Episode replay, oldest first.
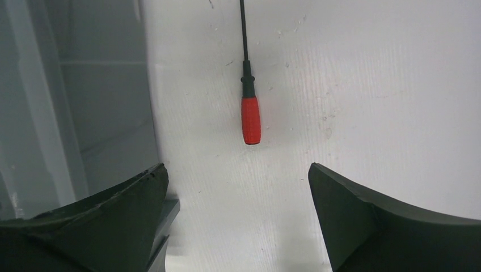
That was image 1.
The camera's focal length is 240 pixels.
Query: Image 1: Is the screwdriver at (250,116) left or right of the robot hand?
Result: right
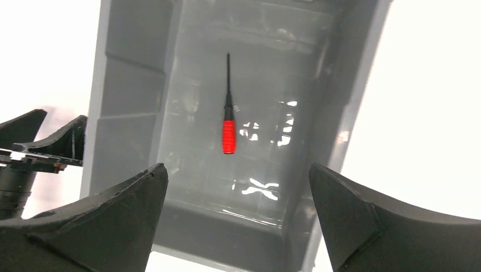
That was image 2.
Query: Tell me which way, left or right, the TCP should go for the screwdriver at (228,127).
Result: left
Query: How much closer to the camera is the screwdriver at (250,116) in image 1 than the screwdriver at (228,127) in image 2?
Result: 4.5 in
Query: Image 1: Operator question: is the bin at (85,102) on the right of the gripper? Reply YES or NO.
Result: NO
